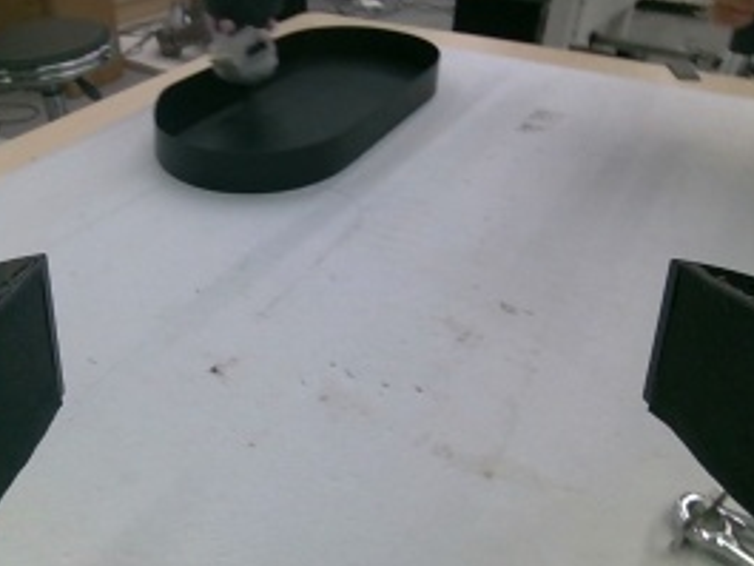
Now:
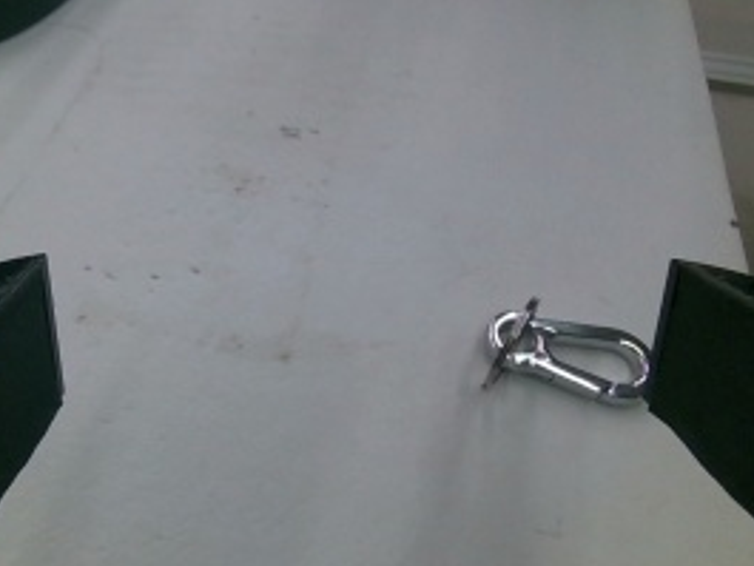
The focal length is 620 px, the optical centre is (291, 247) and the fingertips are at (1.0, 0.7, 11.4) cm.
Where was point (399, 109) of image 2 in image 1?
[604, 311]
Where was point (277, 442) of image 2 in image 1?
[475, 538]
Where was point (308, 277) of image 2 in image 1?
[514, 419]
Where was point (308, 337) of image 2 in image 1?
[509, 464]
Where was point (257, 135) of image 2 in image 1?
[479, 303]
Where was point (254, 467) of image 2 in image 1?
[454, 552]
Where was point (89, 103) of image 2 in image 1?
[346, 249]
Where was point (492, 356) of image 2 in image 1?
[678, 527]
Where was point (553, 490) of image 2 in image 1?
out of view
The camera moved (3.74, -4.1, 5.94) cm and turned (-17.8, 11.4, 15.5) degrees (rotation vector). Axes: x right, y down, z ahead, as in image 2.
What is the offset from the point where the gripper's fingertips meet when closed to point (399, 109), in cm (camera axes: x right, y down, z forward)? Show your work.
In image 1: (604, 311)
Lens distortion: small
Corrected for the turn = (604, 311) rotated by (17.8, -11.4, -15.5) degrees = (450, 53)
Parallax in y = 53 − 109 = -56 px
Pixels from centre = 53 − 247 = -194 px
Depth = (focal length × move down − pixels from centre × move ahead) ÷ parallax = (620 × (-4.1) − (-194) × 5.94) ÷ (-56) = (-2542 − (-1152.36)) ÷ (-56) = -1389.64 ÷ (-56) = 24.8 cm
Right of the camera = (x − centre x) × depth ÷ focal length = (399 − 291) × 24.8 ÷ 620 = 4.3 cm
Down from the camera = (y − centre y) × depth ÷ focal length = (109 − 247) × 24.8 ÷ 620 = -5.5 cm
Offset = (right, down, depth) − fingertips = (4.3, -5.5, 24.8) − (1.0, 0.7, 11.4) = (3.3, -6.2, 13.4) cm
Between the fingers? no
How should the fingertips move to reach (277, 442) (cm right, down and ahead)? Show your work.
In image 1: (475, 538)
Lens distortion: small
Corrected for the turn = (475, 538) rotated by (17.8, -11.4, -15.5) degrees = (376, 285)
Parallax in y = 285 − 442 = -157 px
Pixels from centre = 285 − 247 = 38 px
Depth = (focal length × move down − pixels from centre × move ahead) ÷ parallax = (620 × (-4.1) − 38 × 5.94) ÷ (-157) = (-2542 − 225.72) ÷ (-157) = -2767.72 ÷ (-157) = 17.6 cm
Right of the camera = (x − centre x) × depth ÷ focal length = (277 − 291) × 17.6 ÷ 620 = -0.4 cm
Down from the camera = (y − centre y) × depth ÷ focal length = (442 − 247) × 17.6 ÷ 620 = 5.5 cm
Offset = (right, down, depth) − fingertips = (-0.4, 5.5, 17.6) − (1.0, 0.7, 11.4) = (-1.4, 4.8, 6.2) cm
Between the fingers? no
